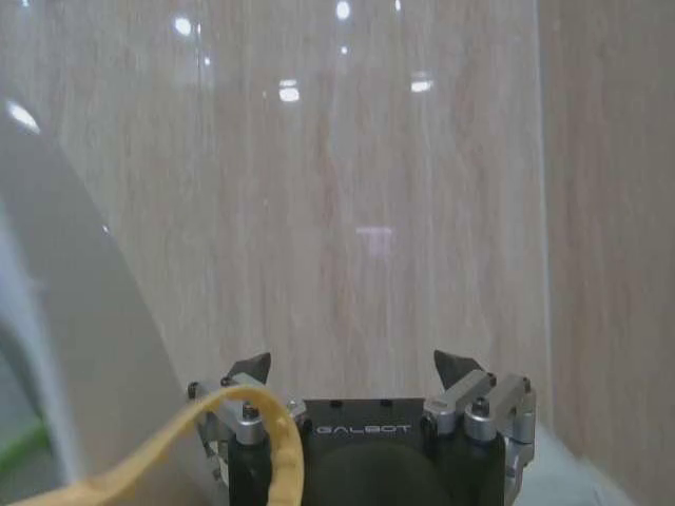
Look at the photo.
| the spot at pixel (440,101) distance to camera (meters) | 0.48 |
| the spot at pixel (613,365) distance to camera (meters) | 0.36 |
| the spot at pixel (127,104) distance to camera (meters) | 0.49 |
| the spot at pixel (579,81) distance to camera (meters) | 0.39 |
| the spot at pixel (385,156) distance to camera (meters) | 0.48 |
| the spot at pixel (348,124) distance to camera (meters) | 0.48 |
